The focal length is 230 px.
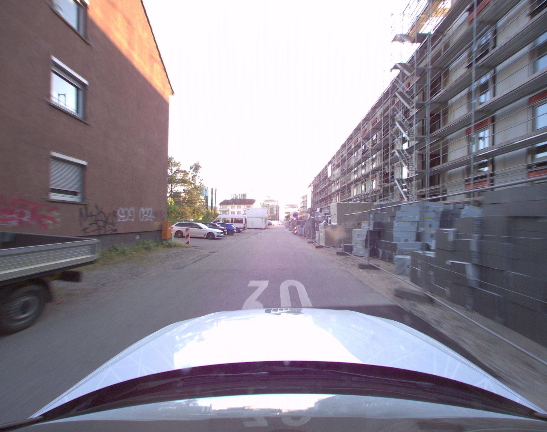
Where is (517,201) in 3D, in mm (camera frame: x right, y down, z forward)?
(3411, -201, 3125)

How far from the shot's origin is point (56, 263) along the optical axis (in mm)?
3888

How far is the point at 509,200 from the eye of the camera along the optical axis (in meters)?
3.21

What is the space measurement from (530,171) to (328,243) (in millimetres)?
9522

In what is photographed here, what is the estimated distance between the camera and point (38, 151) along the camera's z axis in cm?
662

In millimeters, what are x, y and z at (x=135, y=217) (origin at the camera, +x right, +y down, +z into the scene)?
(-6472, 90, 11074)

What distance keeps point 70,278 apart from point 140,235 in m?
7.56

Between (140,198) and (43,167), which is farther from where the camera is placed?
(140,198)

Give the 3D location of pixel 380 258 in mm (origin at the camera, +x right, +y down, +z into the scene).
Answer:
(4601, 1824, 9716)

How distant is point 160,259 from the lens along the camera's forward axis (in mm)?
9550

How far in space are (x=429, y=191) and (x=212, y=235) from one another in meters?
17.5

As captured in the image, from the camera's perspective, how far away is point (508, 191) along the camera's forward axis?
3.24m

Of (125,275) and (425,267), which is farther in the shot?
(125,275)

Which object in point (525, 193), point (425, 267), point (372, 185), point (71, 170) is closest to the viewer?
point (525, 193)

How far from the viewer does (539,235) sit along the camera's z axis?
279cm

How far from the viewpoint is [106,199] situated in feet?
30.2

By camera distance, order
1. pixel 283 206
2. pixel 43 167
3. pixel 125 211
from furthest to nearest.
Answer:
1. pixel 283 206
2. pixel 125 211
3. pixel 43 167

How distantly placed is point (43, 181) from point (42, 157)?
67cm

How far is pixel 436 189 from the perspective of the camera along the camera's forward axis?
1436cm

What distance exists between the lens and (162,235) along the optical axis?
43.4ft

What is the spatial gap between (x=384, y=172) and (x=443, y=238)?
20371mm

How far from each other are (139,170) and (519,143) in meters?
16.1

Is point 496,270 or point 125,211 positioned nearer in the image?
point 496,270
